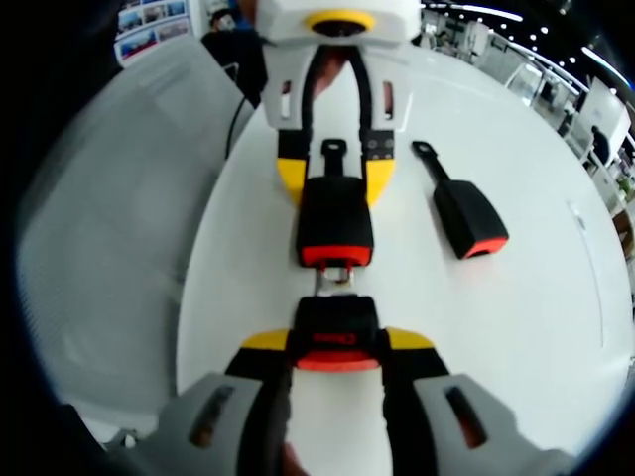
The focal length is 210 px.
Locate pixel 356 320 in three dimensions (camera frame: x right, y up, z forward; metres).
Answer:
(0.017, -0.045, 0.110)

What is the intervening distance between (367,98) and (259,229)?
0.128 metres

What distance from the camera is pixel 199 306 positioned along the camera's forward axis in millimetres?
135

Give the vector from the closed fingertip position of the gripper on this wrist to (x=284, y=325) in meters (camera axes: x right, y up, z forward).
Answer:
(-0.032, 0.005, 0.004)

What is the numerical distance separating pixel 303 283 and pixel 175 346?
13.5 cm

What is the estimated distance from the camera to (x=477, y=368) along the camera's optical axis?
10.4 cm

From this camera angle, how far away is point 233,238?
0.537ft

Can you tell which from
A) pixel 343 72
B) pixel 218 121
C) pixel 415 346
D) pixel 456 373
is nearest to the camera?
pixel 415 346

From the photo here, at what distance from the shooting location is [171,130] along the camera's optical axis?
5.92 inches

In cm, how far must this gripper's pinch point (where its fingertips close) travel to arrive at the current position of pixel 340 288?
3.3

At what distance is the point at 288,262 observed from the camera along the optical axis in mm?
152

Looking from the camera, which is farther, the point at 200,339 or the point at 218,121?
the point at 218,121

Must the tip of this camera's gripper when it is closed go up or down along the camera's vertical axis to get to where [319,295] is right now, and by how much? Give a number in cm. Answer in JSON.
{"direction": "up", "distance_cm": 2.6}

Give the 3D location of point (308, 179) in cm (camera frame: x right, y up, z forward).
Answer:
(-1.4, 4.8, 15.9)

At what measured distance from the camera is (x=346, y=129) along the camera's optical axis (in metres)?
0.235

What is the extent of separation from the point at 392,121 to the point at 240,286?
6.13 inches

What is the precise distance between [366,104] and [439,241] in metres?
0.119

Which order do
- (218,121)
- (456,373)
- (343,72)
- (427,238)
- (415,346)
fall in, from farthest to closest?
(343,72), (218,121), (427,238), (456,373), (415,346)

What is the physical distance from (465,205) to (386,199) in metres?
0.070

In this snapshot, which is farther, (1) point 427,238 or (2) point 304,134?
(1) point 427,238

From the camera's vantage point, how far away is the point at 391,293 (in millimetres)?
138

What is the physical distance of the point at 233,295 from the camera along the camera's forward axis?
14.0 centimetres

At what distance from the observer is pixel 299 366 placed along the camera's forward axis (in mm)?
103

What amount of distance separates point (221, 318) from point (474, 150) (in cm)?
35.6

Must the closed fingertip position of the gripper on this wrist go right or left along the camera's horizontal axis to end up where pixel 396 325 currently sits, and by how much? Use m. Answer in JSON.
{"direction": "right", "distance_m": 0.043}

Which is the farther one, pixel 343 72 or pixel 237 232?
pixel 343 72

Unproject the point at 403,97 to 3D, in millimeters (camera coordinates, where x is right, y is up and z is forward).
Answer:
(49, 91, 104)
